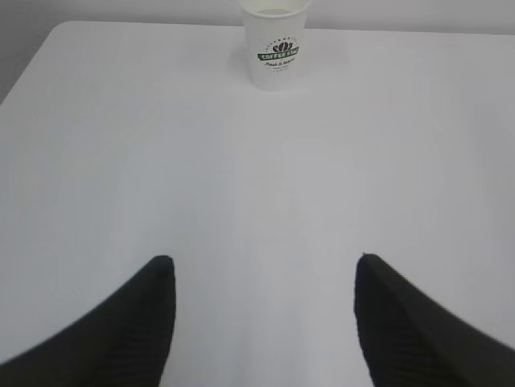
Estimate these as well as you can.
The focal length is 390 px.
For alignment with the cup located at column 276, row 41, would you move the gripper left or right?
right
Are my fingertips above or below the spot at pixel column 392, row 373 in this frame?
Above
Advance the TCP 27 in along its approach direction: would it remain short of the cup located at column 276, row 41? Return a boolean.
False
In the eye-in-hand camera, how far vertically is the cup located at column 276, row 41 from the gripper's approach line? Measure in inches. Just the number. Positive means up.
+2.3
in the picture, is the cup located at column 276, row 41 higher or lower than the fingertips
Higher
